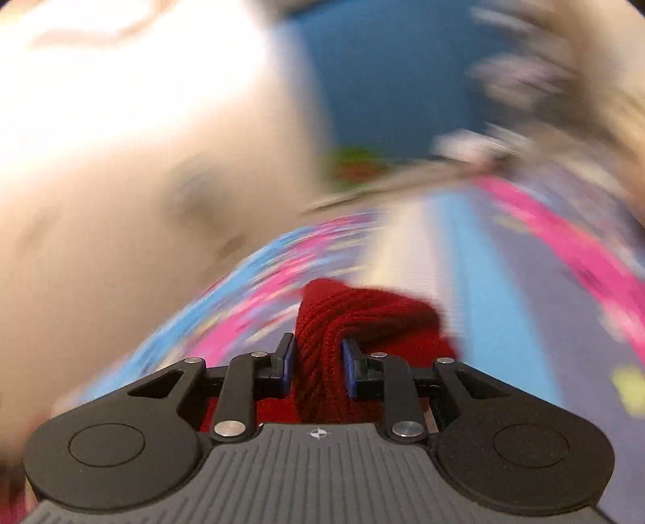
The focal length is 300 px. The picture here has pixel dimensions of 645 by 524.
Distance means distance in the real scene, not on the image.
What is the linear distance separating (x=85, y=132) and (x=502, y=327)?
2015 millimetres

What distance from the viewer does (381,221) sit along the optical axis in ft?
3.543

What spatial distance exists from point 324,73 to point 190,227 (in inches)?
64.65

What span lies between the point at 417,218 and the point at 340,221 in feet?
1.370

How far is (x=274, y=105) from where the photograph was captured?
174.6 centimetres

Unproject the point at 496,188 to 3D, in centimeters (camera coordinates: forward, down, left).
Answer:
(100.7, -31.9, -69.4)

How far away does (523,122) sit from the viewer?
1328 millimetres

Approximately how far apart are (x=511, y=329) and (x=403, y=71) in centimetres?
228.3

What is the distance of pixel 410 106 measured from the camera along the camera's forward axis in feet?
6.579

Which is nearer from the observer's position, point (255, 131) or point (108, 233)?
point (108, 233)

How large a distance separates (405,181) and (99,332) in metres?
1.940

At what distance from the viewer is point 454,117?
1907 mm

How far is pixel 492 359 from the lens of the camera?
0.292 m

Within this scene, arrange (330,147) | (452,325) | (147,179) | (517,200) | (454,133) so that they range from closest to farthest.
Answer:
(452,325) → (517,200) → (147,179) → (454,133) → (330,147)

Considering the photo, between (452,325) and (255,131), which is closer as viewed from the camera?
(452,325)

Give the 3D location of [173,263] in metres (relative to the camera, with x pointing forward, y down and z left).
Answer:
(1.789, -0.045, 0.936)

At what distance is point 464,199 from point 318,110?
175.3 cm

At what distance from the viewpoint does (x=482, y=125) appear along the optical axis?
1838 mm

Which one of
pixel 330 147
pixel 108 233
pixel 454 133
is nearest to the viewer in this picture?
pixel 108 233

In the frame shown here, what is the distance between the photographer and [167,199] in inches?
70.53

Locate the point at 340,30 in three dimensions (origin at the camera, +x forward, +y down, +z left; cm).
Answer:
(191.0, -197.4, -17.8)

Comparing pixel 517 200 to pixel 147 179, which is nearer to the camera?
pixel 517 200

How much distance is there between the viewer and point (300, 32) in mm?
2022
